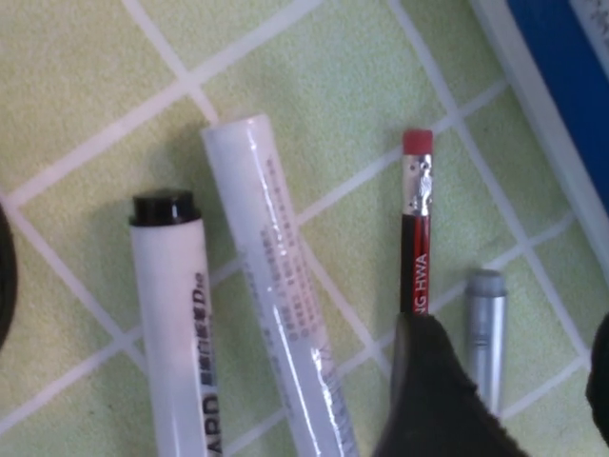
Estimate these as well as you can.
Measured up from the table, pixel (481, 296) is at 0 inches.
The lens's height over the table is 5 inches.
